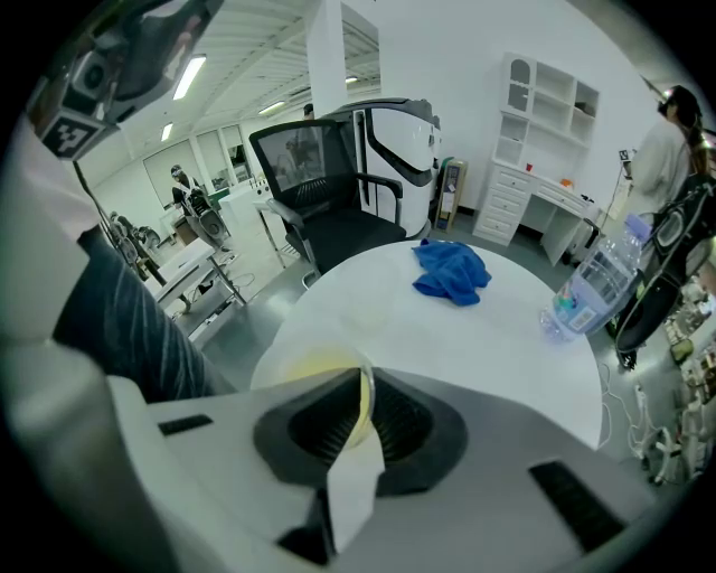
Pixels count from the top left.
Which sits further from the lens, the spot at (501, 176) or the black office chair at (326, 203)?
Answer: the spot at (501, 176)
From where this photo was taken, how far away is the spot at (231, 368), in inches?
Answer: 32.4 in
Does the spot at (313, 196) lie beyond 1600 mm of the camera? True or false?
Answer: false
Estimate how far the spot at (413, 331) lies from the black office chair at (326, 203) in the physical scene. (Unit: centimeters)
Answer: 91.2 cm
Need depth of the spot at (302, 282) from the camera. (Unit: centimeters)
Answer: 123.4 cm
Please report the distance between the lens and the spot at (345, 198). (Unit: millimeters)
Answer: 947 mm
